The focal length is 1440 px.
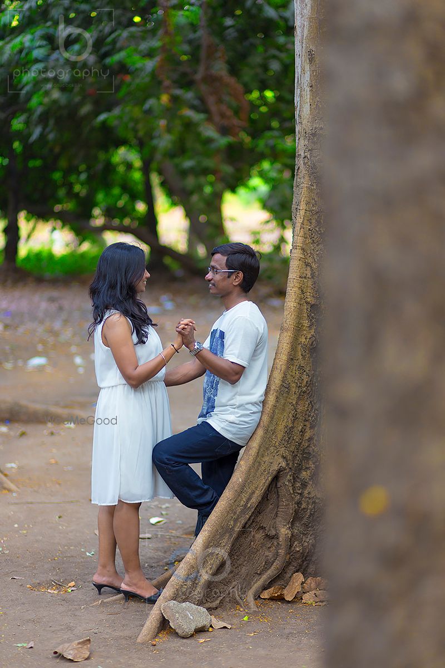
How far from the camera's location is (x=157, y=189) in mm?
44187

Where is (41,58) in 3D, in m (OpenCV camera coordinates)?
(-2.97, -4.52, 23.72)

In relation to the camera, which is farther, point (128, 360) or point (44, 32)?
point (44, 32)

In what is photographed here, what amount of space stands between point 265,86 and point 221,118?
1.96 metres

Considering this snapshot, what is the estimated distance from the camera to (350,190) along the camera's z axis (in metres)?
2.50

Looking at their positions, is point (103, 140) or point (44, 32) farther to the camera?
point (103, 140)

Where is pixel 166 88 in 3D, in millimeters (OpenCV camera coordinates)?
(-901, -3957, 23266)

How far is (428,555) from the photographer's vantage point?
249cm

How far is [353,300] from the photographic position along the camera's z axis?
2484 millimetres

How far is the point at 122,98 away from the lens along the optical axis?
2595 centimetres

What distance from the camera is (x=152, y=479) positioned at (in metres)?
7.42

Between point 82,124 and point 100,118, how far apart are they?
407cm

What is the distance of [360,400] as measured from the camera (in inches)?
98.7

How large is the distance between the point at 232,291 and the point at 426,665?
491cm

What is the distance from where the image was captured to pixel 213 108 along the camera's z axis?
955 inches

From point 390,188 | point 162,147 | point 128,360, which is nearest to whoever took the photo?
point 390,188

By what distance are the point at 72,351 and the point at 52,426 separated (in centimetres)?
562

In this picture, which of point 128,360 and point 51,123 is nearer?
point 128,360

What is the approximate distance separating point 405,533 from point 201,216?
84.4 ft

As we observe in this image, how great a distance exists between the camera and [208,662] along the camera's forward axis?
6.17 meters

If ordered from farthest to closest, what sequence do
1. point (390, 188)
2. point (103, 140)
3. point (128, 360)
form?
point (103, 140) > point (128, 360) > point (390, 188)

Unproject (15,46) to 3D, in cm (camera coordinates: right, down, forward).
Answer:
(-317, -439, 2208)

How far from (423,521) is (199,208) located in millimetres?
23659
